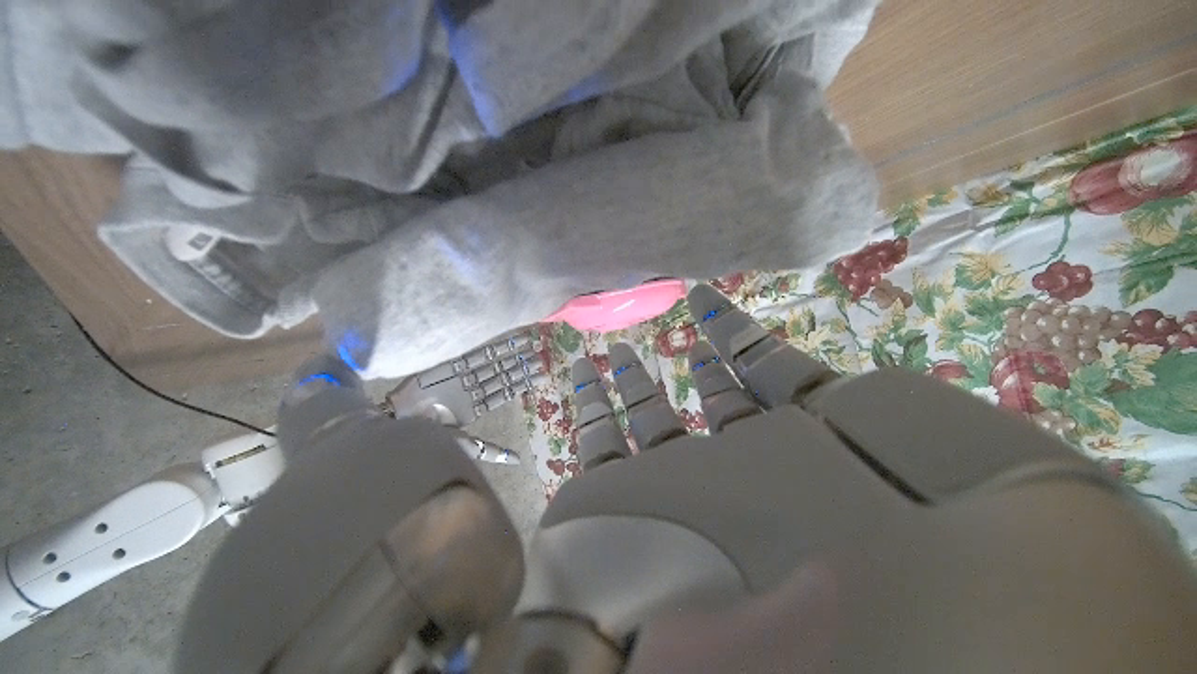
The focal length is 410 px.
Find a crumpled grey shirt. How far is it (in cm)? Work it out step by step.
Location: (560, 169)
Edge pixels: (122, 189), (878, 189)
Span in the image = 878 - 122 = 756 px
Actual span ≈ 23.0 cm
Depth = focal length * actual span / span in the image = 410 * 23.0 / 756 = 12.5 cm
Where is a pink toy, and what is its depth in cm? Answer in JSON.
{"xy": [618, 306], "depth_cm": 37.4}
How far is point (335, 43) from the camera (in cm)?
7.9
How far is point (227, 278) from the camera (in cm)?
17.0
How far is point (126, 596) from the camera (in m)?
0.78
